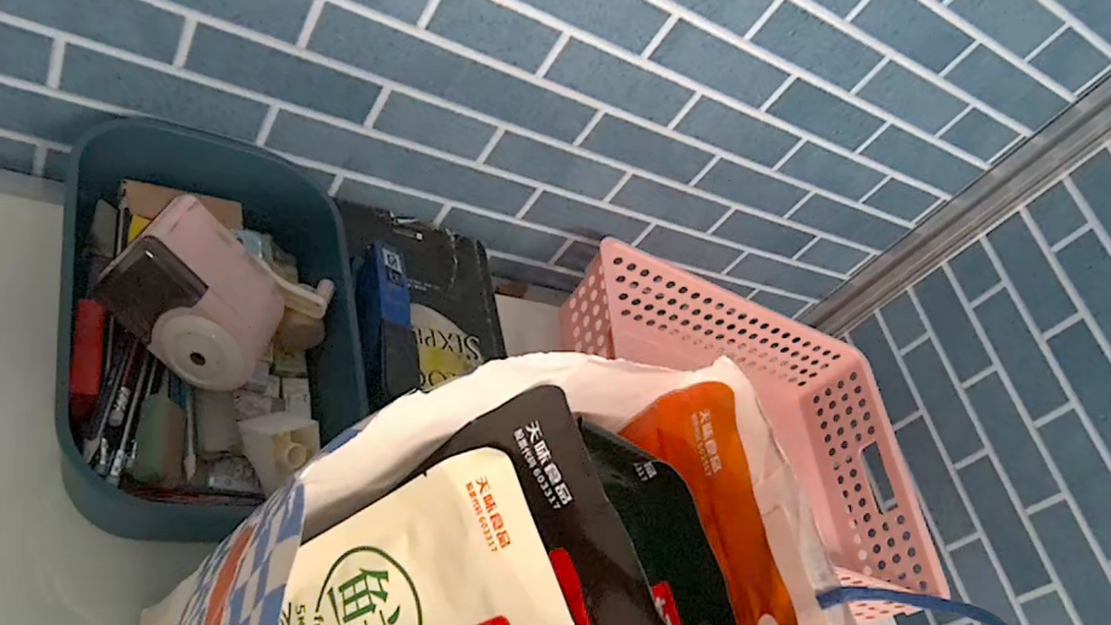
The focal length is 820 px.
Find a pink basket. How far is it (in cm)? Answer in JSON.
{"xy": [643, 313], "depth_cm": 79.4}
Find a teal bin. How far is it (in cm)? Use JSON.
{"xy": [148, 151], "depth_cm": 51.1}
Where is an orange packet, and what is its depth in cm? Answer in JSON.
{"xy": [683, 429], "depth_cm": 28.9}
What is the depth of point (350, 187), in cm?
61.9
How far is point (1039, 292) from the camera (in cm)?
76.2
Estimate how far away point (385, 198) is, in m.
0.639
